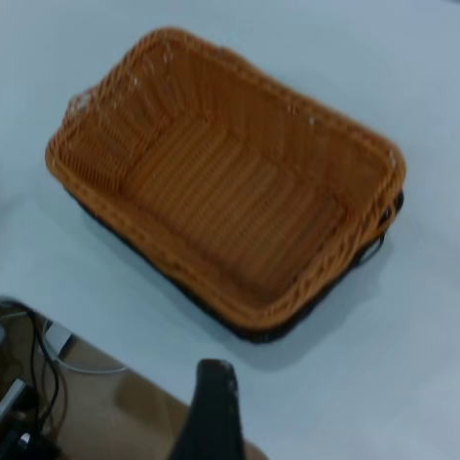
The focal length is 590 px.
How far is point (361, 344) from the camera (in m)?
0.55
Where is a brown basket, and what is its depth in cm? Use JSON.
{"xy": [249, 190], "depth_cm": 59.2}
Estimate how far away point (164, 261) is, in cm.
50.1
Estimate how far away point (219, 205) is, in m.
0.59
